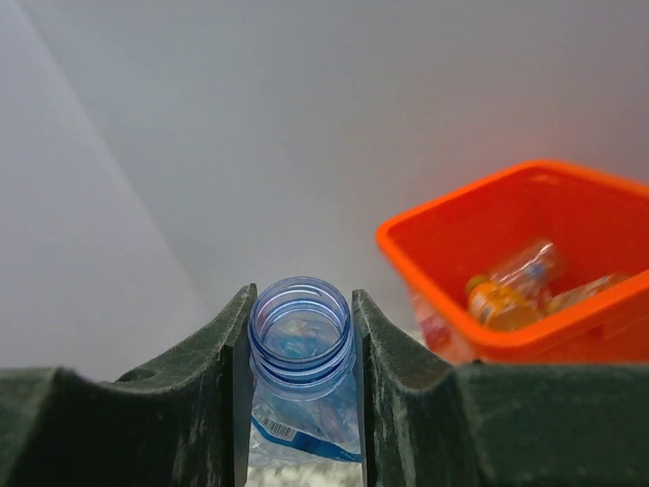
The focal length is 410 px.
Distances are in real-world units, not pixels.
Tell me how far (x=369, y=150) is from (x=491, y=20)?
0.267 metres

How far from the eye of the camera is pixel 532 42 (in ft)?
1.803

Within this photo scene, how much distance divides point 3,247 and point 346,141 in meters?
0.644

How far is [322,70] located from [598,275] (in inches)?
20.66

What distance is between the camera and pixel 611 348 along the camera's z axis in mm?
384

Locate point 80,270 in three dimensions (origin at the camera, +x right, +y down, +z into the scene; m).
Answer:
(-0.509, 0.056, 0.839)

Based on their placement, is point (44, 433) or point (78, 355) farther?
point (78, 355)

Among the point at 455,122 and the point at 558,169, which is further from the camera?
the point at 455,122

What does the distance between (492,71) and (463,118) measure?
7.8 centimetres

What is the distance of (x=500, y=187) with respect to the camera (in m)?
0.605

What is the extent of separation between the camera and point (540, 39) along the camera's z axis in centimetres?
54.4

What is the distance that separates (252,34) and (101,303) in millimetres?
637

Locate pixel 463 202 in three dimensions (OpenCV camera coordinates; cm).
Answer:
(20.6, -6.1, 59.8)

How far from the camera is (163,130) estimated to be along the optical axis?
847 mm

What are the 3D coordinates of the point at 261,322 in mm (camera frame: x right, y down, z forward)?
(-18, 22, 114)

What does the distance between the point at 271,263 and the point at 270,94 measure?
0.398 m

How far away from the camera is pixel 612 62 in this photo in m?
0.529

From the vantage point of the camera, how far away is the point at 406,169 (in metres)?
0.713

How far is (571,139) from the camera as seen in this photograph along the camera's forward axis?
59.4 cm

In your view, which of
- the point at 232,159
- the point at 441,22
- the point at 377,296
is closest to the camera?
the point at 441,22

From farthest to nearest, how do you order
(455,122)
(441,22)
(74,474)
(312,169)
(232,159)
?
(232,159)
(312,169)
(455,122)
(441,22)
(74,474)

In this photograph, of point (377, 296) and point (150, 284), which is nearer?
point (377, 296)

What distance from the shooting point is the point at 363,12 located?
598mm
